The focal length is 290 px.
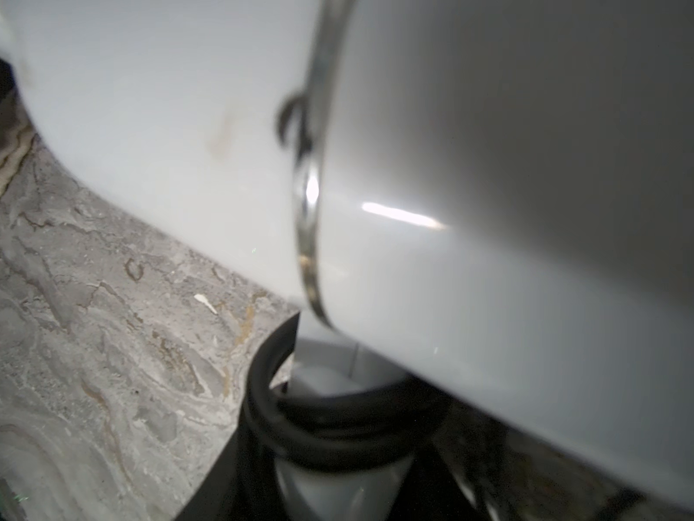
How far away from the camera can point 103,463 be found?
17.9cm

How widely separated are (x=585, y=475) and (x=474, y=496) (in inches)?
1.25

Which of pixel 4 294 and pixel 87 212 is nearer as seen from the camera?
pixel 87 212

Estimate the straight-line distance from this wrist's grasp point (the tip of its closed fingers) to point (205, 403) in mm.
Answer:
79

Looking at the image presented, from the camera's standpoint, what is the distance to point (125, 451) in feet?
0.55

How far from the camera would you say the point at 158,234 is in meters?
0.14

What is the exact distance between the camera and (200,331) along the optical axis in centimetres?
13.4

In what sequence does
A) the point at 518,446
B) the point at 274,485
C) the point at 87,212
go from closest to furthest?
the point at 274,485 < the point at 518,446 < the point at 87,212

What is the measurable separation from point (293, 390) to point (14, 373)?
0.963 feet

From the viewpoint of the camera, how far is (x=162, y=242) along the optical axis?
0.452 ft

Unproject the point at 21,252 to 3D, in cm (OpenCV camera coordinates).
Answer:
(-22.5, -0.5, 19.1)

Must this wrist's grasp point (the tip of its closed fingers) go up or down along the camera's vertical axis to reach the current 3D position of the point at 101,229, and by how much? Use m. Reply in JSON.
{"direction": "up", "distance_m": 0.065}

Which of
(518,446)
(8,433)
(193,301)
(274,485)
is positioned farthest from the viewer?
(8,433)

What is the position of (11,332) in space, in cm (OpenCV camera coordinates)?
(-25.3, 5.1, 20.9)

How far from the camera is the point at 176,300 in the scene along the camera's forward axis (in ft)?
0.45

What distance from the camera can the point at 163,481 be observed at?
15.7 cm

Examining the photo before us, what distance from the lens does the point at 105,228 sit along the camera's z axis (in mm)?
153

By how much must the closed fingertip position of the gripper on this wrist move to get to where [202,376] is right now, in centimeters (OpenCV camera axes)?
(-6.6, 0.3, 4.1)

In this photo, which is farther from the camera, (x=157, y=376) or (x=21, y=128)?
(x=21, y=128)

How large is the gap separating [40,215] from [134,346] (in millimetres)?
108

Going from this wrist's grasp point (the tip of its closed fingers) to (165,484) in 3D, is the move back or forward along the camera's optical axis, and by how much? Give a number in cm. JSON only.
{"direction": "forward", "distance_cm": 6.1}

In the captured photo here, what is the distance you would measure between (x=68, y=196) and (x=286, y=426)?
0.641 ft

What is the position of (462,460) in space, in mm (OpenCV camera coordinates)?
(37, 60, 96)

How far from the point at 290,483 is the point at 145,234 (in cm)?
13.4

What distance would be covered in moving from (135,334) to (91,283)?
4.5 centimetres

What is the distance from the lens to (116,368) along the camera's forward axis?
0.16 m

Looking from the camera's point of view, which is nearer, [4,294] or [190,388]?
[190,388]
